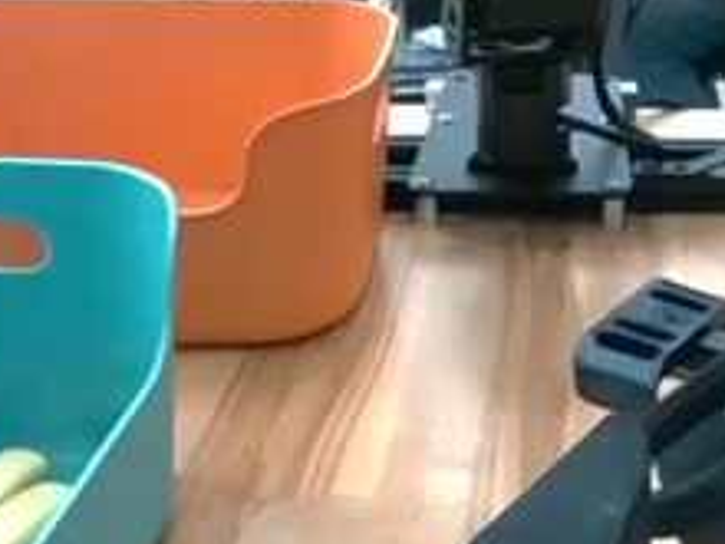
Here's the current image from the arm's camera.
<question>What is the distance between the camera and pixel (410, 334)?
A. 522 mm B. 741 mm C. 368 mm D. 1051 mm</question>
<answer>A</answer>
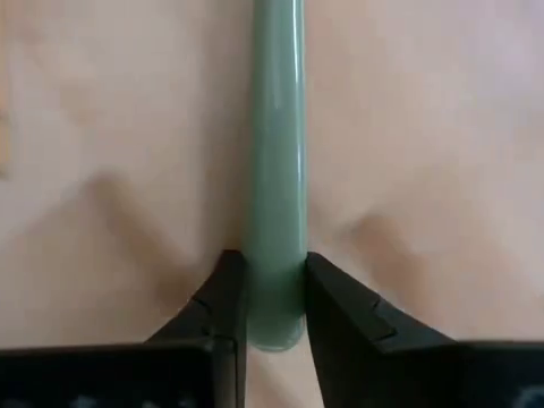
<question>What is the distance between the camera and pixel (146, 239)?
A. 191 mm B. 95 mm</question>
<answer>B</answer>
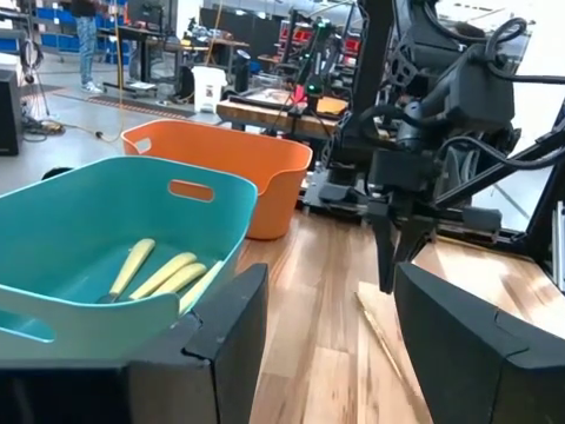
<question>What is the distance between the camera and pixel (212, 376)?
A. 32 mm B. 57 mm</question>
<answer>B</answer>
